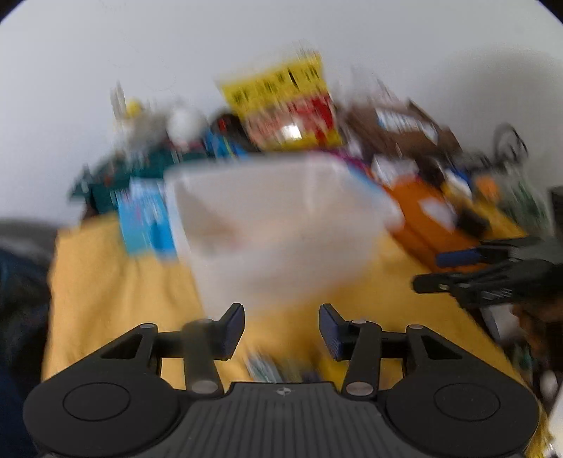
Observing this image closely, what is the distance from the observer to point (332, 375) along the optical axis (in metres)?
0.24

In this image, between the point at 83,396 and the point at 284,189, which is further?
the point at 284,189

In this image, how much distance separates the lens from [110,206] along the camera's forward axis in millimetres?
456

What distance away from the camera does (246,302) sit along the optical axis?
0.30 m

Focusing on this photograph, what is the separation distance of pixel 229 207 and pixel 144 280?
0.17 meters

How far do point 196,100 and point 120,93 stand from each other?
0.907 ft

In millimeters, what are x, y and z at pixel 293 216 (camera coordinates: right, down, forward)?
(21, -59, 453)

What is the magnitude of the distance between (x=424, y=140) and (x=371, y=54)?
373 mm

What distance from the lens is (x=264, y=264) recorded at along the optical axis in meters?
0.27

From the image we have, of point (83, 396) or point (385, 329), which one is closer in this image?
point (83, 396)

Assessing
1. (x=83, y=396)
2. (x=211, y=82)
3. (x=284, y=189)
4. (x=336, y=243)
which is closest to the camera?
(x=83, y=396)

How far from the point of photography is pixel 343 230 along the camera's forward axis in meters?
0.26

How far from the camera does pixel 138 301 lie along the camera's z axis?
0.32 m

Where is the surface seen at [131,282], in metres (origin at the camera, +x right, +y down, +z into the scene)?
(-0.219, 0.048, 0.338)

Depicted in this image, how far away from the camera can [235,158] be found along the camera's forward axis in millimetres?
522

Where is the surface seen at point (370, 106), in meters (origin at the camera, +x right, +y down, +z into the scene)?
(0.223, -0.360, 0.558)

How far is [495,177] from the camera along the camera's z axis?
38.5 centimetres

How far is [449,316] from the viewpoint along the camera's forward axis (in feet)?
1.12

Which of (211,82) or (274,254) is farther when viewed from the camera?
(211,82)

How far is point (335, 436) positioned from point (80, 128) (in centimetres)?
75.9

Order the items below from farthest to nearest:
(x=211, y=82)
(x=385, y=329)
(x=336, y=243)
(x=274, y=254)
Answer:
1. (x=211, y=82)
2. (x=385, y=329)
3. (x=336, y=243)
4. (x=274, y=254)

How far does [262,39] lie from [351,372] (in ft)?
2.33

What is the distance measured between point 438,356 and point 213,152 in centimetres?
56.9
